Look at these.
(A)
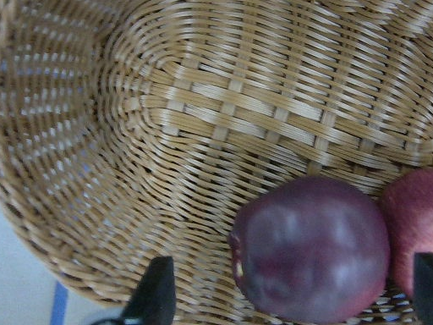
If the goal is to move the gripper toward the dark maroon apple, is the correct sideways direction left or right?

right

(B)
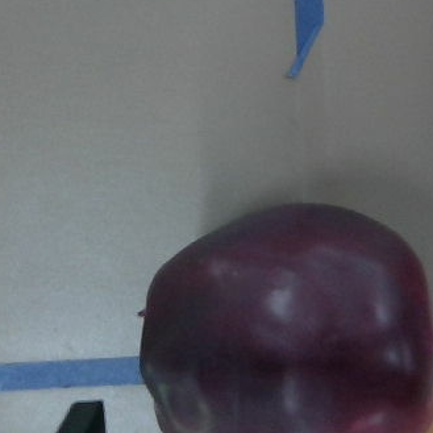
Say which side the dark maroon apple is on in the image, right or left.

right

